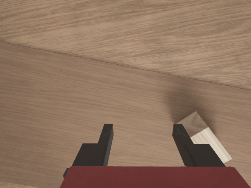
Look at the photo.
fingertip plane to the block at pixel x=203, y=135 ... 4 centimeters
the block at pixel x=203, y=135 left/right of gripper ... Right
